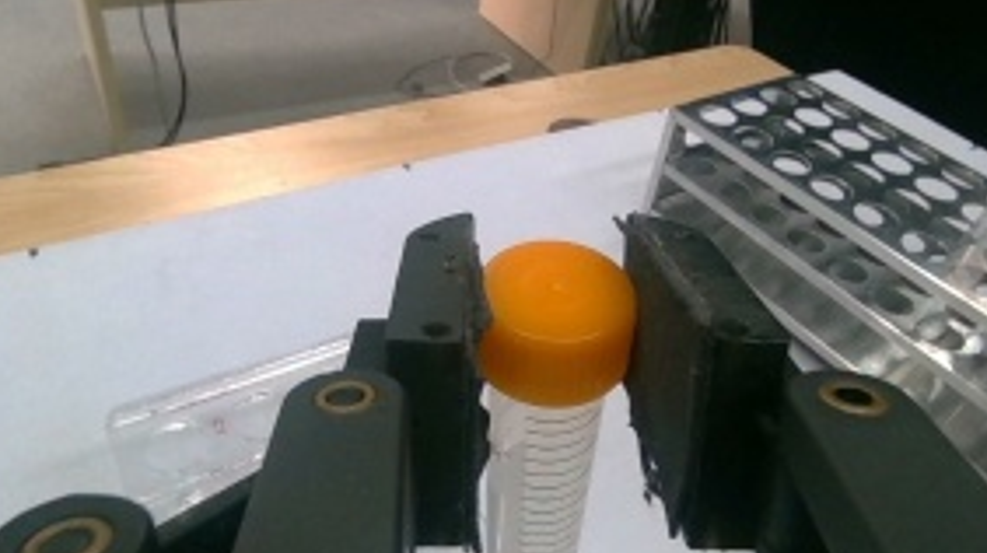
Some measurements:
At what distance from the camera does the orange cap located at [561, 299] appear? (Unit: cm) about 8.7 cm
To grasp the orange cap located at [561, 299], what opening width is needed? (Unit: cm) about 1.6 cm
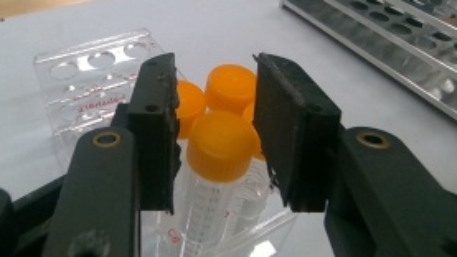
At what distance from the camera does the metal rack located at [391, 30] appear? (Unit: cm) about 31.5 cm
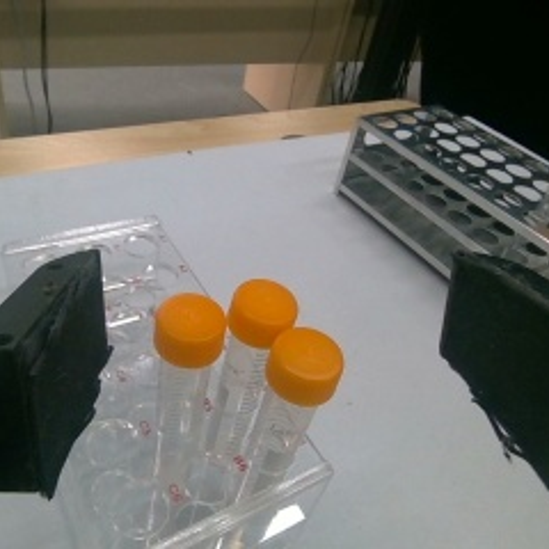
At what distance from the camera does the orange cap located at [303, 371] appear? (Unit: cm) about 13.4 cm
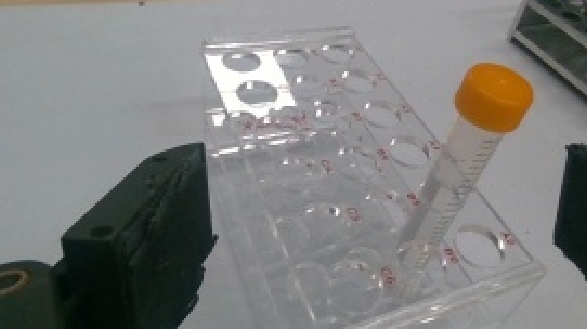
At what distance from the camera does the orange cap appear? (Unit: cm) about 13.2 cm
